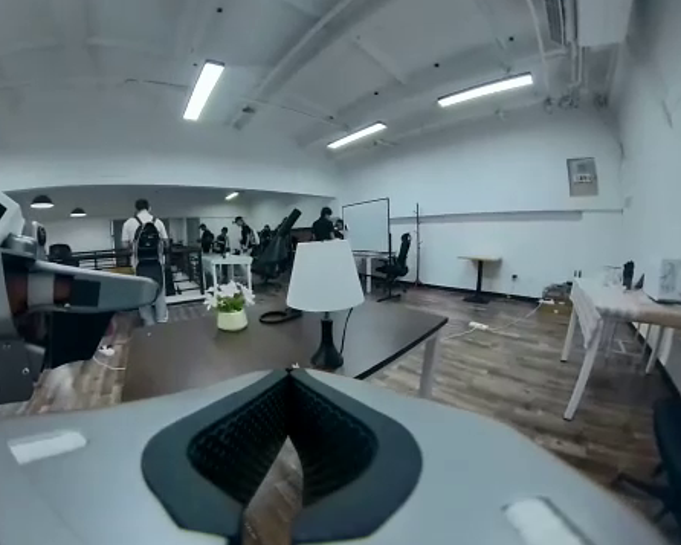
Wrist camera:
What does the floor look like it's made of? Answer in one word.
Wood
Camera distance of the lamp at x=322, y=278?
The lamp at x=322, y=278 sits about 0.57 metres away.
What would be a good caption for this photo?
A robot gripper's view of a large white room with furniture and several people in the background.
Is it point x=413, y=348 or point x=106, y=153 that's farther from the camera?
The farther one is point x=106, y=153.
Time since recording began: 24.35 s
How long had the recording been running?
The recording had been running for 24.35 s.
Relative to the camera, is point x=173, y=66 farther off than point x=135, y=350? Yes or no?
yes
Okay, point x=506, y=223 versus point x=222, y=211: which one's closer to the camera?
That's point x=506, y=223.
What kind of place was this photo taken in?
It was taken indoors, in a spacious workshop or office-like room with white walls.
